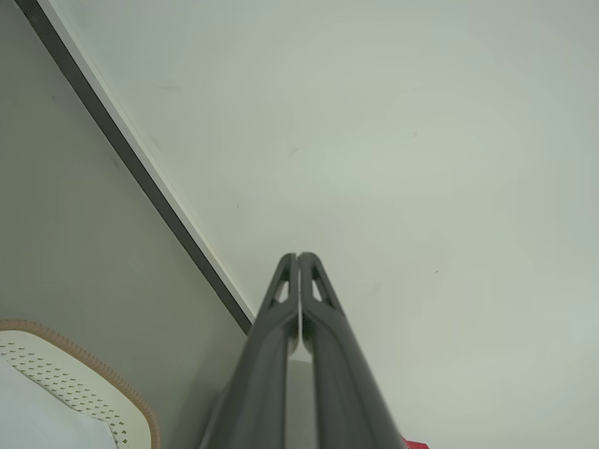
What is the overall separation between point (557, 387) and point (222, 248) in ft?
3.700

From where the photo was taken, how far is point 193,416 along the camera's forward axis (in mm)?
651

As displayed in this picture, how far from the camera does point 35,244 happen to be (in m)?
0.454

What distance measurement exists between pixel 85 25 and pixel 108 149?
227mm

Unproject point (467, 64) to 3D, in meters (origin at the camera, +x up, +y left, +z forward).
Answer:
(0.274, -0.288, 0.529)

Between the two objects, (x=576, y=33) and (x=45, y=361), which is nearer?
(x=45, y=361)

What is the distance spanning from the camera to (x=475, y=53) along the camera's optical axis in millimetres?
519

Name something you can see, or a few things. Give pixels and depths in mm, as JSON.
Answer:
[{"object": "basket", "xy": [78, 380], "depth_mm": 357}]

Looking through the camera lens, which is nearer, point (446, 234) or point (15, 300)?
point (15, 300)

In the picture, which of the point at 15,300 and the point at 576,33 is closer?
the point at 15,300

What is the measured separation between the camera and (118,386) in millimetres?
377

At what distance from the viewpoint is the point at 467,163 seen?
61.4cm

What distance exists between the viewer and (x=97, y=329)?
0.506 meters

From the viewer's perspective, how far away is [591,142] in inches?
22.27

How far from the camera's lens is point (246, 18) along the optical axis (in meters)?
0.523

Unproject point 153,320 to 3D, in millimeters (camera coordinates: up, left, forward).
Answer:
(-204, 310, 627)

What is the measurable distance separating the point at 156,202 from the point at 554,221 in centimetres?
89.6

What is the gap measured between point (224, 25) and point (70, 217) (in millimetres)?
432
